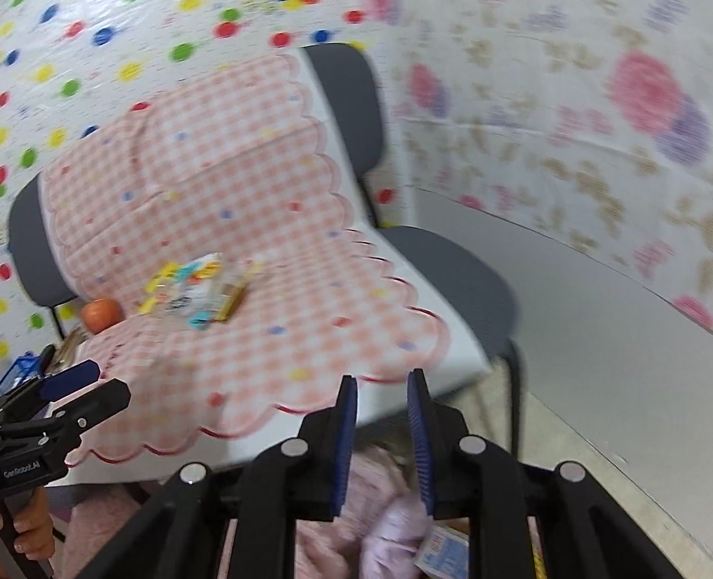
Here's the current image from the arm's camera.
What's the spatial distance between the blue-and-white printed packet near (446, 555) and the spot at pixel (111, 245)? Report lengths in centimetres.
70.5 cm.
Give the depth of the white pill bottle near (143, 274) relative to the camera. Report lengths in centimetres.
Not found.
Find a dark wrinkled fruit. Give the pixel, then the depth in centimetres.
Can't see any dark wrinkled fruit.
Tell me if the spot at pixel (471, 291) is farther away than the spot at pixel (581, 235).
No.
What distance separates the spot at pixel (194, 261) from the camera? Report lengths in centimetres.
49.3 cm.
